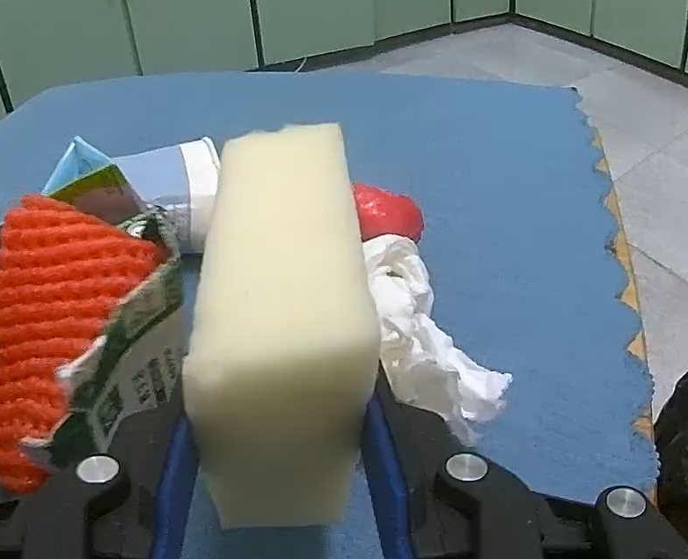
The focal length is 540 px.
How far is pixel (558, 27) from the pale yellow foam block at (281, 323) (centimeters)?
Approximately 256.7 cm
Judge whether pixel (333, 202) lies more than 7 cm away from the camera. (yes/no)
Yes
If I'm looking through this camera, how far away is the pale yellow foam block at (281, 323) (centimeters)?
Approximately 9.7 cm
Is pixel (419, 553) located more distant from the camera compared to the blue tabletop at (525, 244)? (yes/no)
No
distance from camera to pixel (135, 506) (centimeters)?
Approximately 7.3 cm
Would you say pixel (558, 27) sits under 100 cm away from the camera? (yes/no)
No
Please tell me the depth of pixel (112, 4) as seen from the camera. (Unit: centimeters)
Approximately 136.8 cm
